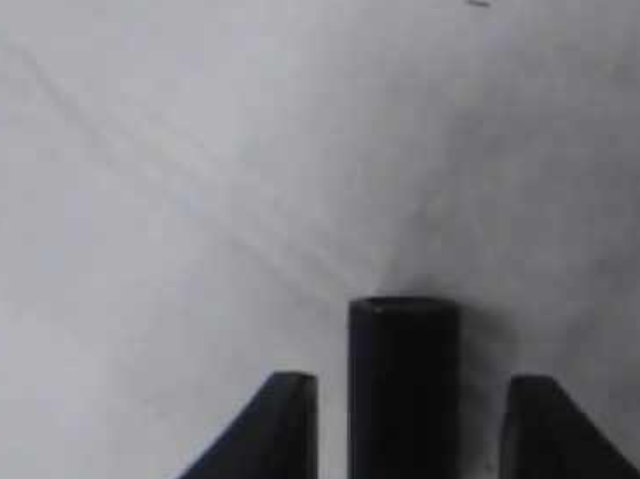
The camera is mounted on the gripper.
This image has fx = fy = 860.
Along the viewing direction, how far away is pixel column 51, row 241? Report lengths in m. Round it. 0.17 m
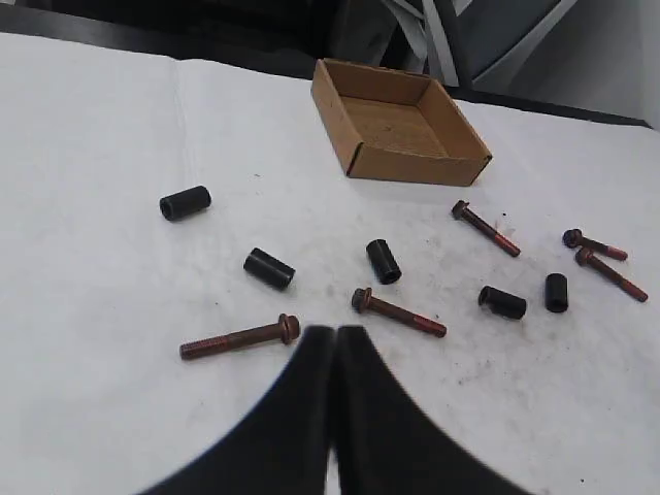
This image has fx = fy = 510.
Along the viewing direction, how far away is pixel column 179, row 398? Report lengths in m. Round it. 0.28 m
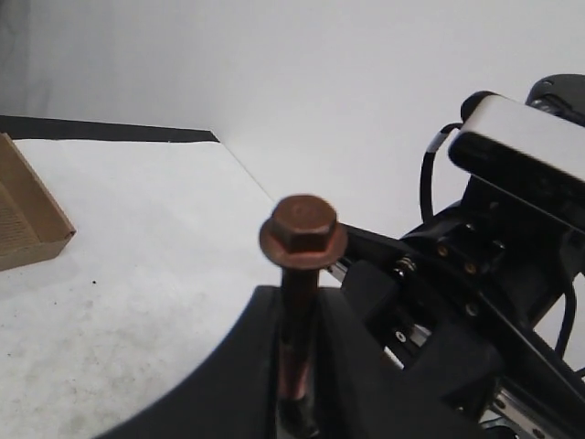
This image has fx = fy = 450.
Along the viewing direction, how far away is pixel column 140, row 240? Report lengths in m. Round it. 0.58 m
